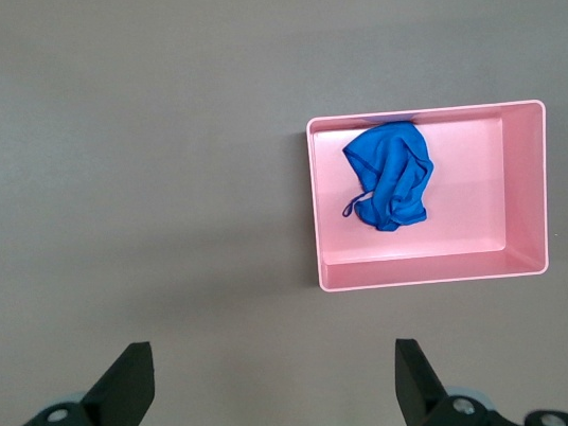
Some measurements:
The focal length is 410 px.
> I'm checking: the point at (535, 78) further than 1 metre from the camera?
nope
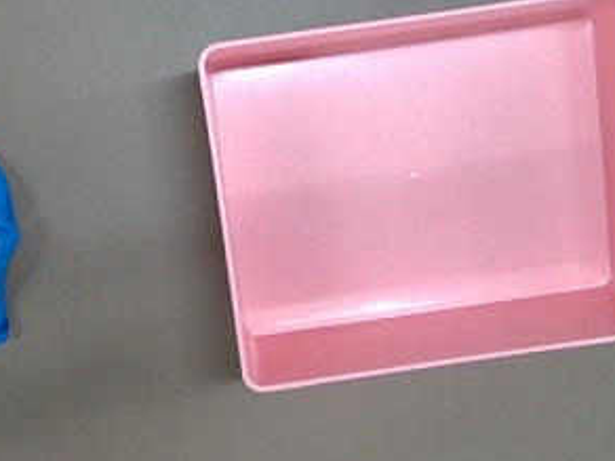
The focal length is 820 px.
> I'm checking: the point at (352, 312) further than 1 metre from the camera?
nope
